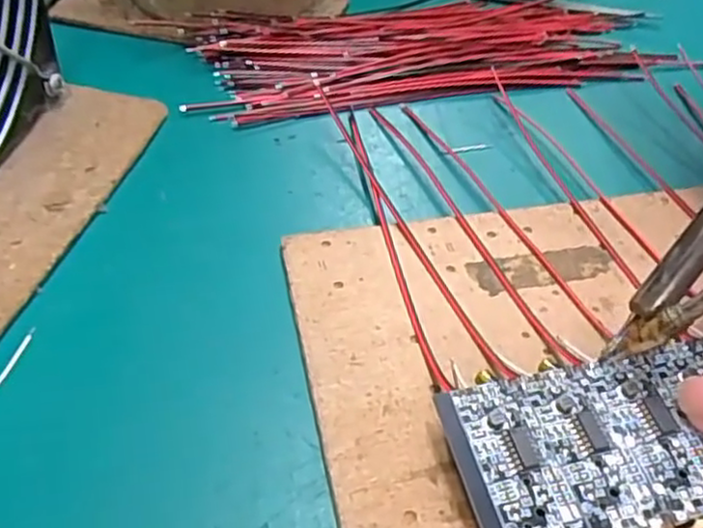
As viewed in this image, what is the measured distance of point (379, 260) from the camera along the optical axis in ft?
0.625

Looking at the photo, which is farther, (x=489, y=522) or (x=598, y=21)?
(x=598, y=21)

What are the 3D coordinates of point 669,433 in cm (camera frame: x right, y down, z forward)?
(6.6, 3.5, 14.5)

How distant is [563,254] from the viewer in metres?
0.194

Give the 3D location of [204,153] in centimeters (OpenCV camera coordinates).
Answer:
(-4.6, -3.5, 22.5)

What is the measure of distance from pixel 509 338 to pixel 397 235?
0.146 feet

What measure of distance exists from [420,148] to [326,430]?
0.116 metres

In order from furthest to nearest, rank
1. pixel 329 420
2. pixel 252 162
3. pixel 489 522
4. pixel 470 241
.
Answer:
pixel 252 162
pixel 470 241
pixel 329 420
pixel 489 522

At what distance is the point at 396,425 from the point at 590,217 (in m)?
0.095

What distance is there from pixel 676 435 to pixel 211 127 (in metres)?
0.166

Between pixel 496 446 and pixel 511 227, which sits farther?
pixel 511 227

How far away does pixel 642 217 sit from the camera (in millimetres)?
209

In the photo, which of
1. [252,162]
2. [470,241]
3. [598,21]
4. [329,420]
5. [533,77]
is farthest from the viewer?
[598,21]

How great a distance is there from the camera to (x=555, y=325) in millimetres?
175

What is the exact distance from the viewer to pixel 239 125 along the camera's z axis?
0.237 metres

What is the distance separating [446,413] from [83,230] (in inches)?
4.38

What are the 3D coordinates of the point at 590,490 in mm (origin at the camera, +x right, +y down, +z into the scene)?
(46, 44, 136)

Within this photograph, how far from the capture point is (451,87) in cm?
26.0

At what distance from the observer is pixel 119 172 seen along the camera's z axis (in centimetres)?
21.4

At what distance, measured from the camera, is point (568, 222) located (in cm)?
20.5

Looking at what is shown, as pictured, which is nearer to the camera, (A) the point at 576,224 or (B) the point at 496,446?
(B) the point at 496,446

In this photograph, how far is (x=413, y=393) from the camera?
0.523 ft
